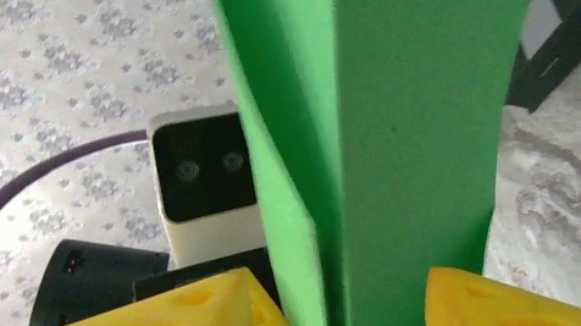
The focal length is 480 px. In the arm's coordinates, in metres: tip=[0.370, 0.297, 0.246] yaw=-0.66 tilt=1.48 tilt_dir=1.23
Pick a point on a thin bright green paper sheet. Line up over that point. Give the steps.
Thin bright green paper sheet: pixel (371, 38)
Where the gripper would land: (338, 293)
Gap right in the image ≈ 0.046 m
Gap up in the image ≈ 0.021 m
Image right, in the arm's axes = (cos(yaw), sin(yaw)) = (cos(-0.66), sin(-0.66)) = (0.790, -0.613)
Image up, in the arm's axes = (-sin(yaw), cos(yaw)) = (0.613, 0.790)
Move = gap right * image right + gap up * image up = 0.046 * (0.790, -0.613) + 0.021 * (0.613, 0.790) = (0.049, -0.012) m
Target = tip + move = (0.370, 0.297) + (0.049, -0.012) = (0.419, 0.285) m
Distance to move = sqrt(0.049^2 + (-0.012)^2) = 0.050 m
Lined up before the move (within 0.02 m)? 0.050 >= 0.02, so no
